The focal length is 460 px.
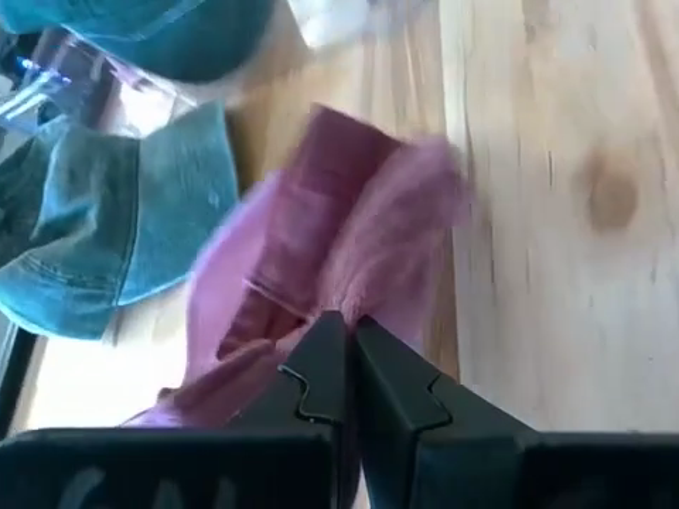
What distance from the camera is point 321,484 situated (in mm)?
35

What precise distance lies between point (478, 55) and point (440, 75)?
2.4cm

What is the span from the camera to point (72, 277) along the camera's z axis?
30.9 centimetres

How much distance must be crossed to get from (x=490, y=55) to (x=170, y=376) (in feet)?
0.946

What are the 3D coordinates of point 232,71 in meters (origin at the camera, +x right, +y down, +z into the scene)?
(-0.093, -0.158, 0.390)

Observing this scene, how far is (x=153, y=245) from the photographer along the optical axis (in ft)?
1.039

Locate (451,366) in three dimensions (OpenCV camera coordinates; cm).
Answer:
(5.3, 5.3, 22.0)

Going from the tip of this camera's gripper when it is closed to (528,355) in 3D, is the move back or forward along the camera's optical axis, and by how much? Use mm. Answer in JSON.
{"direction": "forward", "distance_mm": 95}

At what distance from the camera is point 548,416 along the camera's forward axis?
0.193 meters

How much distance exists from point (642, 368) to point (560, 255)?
0.183 feet

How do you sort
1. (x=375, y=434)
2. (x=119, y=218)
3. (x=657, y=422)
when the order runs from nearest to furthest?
(x=375, y=434), (x=657, y=422), (x=119, y=218)

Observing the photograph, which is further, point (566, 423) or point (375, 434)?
point (566, 423)

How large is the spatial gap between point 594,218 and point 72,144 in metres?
0.340

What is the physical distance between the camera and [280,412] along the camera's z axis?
6.1 cm

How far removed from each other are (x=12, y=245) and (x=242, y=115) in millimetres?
208

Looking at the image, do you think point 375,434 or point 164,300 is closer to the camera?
point 375,434

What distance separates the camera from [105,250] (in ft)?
1.024

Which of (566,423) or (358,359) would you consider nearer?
(358,359)

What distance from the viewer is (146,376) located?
322mm

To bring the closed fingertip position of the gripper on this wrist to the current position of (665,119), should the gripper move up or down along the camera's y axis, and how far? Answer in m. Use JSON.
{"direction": "up", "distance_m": 0.080}

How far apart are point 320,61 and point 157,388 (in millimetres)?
274

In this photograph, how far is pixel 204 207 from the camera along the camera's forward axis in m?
0.313

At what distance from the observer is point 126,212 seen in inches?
12.43

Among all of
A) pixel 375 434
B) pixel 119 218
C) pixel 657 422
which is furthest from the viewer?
pixel 119 218

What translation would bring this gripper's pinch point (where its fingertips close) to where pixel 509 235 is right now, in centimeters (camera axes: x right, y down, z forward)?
(7.9, -2.9, 11.8)

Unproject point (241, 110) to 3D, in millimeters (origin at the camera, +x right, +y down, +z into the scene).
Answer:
(-86, -124, 392)

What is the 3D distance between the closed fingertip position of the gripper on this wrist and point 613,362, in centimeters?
13.2
